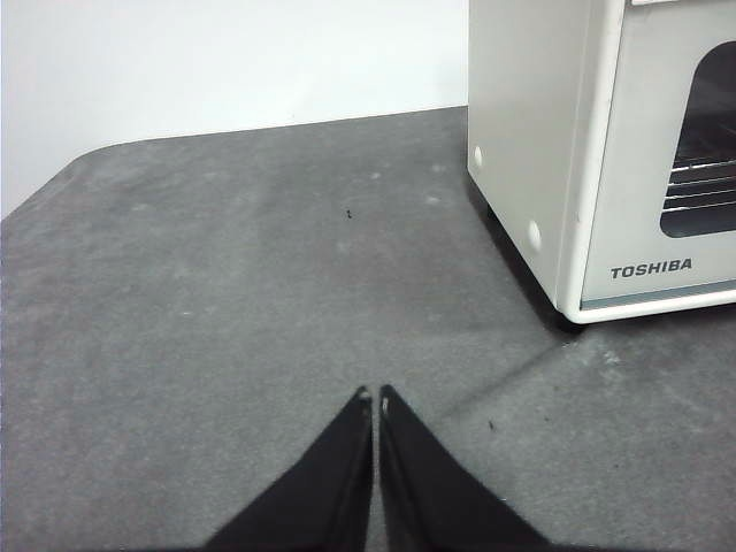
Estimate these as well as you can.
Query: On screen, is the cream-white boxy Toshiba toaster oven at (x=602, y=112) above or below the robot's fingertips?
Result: The cream-white boxy Toshiba toaster oven at (x=602, y=112) appears above the robot's fingertips in the 2D image.
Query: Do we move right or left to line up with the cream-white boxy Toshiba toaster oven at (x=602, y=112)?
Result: Right.
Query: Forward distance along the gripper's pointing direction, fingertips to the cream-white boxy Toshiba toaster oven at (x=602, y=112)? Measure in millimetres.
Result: Still 103 mm.
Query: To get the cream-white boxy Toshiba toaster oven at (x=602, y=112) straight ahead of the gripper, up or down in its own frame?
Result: Shift up.
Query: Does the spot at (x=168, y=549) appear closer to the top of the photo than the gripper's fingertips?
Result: No.
